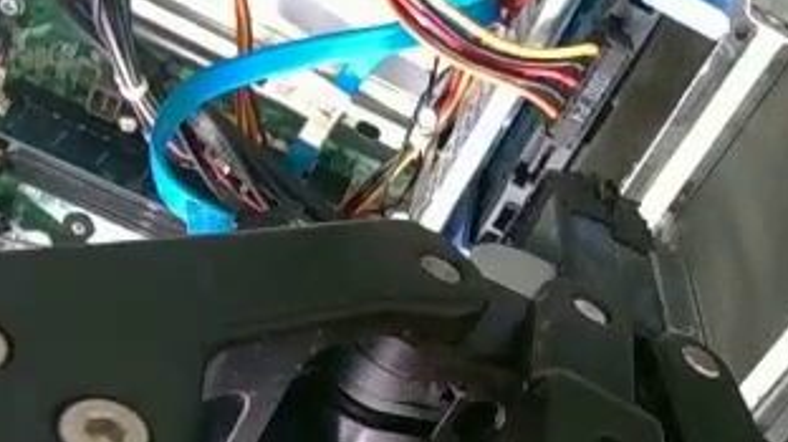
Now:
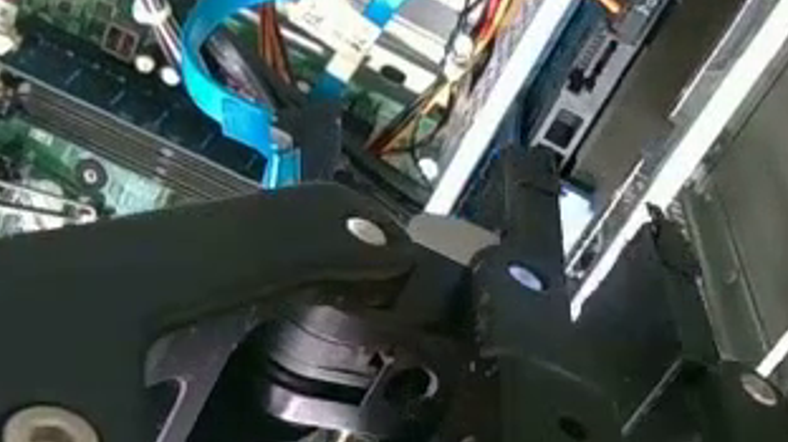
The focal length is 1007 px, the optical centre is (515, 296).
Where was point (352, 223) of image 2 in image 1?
moved
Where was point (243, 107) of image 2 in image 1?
[202, 207]
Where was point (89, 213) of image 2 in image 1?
hidden
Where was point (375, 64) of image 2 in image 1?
[350, 121]
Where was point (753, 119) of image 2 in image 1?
[716, 172]
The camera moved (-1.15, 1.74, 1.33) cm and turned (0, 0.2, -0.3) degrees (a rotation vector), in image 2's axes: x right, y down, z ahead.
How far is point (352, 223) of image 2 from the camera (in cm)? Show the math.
Match in image 1: it moved, so can't triangulate
Estimated depth ≈ 11.1 cm
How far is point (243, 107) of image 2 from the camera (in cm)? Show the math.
Match in image 1: (202, 207)
Lens distortion: small
With the camera's turn undone = (202, 207) rotated by (0, -0.2, 0.3) degrees = (199, 205)
Shift in y = 205 − 107 = 98 px
Pixels from centre = 205 − 296 = -91 px
Depth = (focal length × move down − pixels from centre × move ahead) / shift = (1007 × 1.74 − (-91) × 1.33) / 98 = (1752.18 − (-121.03)) / 98 = 1873.21 / 98 = 19.1 cm
